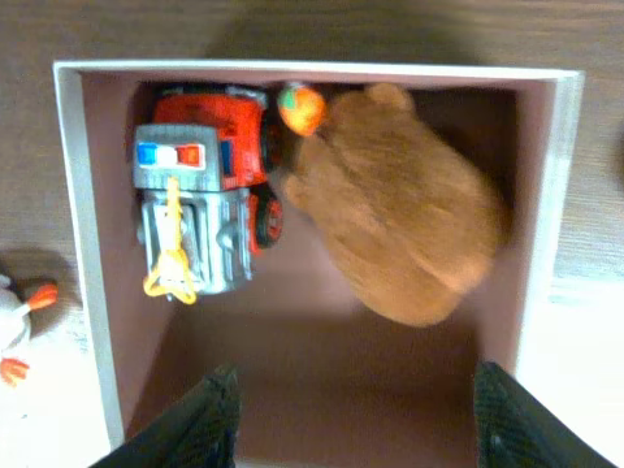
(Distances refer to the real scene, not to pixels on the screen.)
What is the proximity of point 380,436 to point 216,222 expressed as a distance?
0.16 meters

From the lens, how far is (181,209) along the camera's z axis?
19.7 centimetres

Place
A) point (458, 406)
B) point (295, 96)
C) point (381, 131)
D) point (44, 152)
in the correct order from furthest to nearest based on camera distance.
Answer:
point (44, 152) → point (458, 406) → point (295, 96) → point (381, 131)

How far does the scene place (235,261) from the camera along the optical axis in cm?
21.3

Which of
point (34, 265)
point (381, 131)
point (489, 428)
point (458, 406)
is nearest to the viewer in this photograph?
point (489, 428)

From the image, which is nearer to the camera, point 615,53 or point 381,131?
point 381,131

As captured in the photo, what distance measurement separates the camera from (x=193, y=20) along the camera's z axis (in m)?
0.25

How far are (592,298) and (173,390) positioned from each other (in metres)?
0.26

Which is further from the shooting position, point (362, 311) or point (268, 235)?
point (362, 311)

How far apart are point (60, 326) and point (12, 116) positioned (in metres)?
0.15

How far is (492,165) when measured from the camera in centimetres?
23.0

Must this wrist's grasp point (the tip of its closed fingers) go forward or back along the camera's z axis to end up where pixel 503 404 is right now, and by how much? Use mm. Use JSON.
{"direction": "back", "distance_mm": 21}

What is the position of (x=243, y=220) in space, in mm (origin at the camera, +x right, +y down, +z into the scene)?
(-34, -7, 215)

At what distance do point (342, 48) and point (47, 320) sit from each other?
279mm

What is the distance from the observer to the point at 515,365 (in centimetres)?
19.6

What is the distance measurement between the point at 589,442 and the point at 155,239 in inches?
11.65

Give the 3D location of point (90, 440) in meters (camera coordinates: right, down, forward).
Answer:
(-0.172, 0.161, 0.342)

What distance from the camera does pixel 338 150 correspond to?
0.17 meters

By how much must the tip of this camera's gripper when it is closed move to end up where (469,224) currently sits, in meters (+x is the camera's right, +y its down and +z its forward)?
(0.060, -0.039, 0.080)

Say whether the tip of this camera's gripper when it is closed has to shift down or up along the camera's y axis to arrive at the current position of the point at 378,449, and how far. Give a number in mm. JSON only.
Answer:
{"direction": "down", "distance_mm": 91}

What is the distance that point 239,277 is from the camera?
0.22 m

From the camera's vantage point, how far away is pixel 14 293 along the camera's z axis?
31.8 cm

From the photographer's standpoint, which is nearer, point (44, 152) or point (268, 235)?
point (268, 235)

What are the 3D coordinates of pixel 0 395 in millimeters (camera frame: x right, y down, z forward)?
(-241, 126, 346)

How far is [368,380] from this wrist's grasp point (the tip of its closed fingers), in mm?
193

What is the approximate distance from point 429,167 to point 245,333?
7.07 inches

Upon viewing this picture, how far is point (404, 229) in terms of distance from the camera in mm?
174
